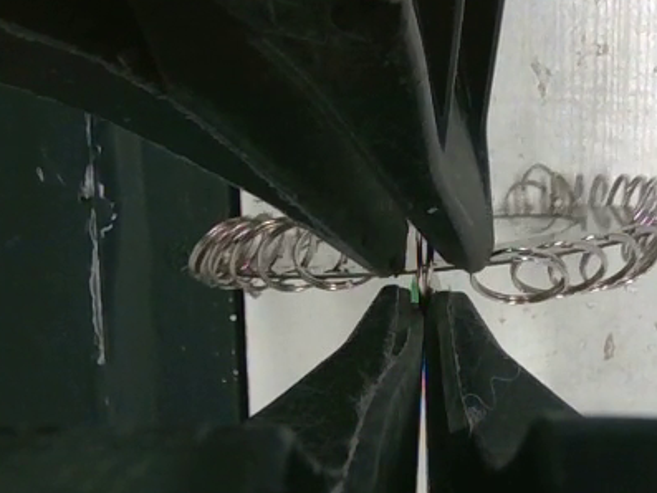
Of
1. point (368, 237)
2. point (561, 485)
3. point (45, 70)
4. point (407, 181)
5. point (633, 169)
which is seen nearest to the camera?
point (561, 485)

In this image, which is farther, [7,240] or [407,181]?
[7,240]

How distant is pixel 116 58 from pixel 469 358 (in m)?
0.060

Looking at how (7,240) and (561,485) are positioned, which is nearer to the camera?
(561,485)

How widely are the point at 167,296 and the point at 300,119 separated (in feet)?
0.747

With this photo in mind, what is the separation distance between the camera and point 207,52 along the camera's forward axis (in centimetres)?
10.1

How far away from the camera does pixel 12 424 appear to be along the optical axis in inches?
14.27

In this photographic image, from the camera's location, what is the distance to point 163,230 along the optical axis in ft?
1.078

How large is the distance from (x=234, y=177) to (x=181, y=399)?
238mm

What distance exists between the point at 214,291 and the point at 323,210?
21.0 centimetres

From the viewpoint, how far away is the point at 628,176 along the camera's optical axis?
0.275 metres

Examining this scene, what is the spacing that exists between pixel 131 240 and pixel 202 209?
0.036 meters

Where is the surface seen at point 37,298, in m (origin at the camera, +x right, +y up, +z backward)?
(-0.130, -0.023, -0.349)

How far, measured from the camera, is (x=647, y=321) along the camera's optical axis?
0.927 ft

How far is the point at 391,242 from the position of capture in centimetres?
14.8

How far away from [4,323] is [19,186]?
64 mm

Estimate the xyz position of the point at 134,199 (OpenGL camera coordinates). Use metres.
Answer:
(-0.083, 0.021, -0.329)

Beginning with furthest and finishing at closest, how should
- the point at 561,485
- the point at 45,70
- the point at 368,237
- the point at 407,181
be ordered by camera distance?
1. the point at 368,237
2. the point at 407,181
3. the point at 45,70
4. the point at 561,485

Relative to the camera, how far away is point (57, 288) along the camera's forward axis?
0.345 meters

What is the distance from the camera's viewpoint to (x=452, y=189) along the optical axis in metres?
0.117

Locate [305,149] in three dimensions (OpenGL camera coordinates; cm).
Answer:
(-0.3, 1.6, -12.1)

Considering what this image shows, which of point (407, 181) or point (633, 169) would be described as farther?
point (633, 169)

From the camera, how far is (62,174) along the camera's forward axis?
0.335 m
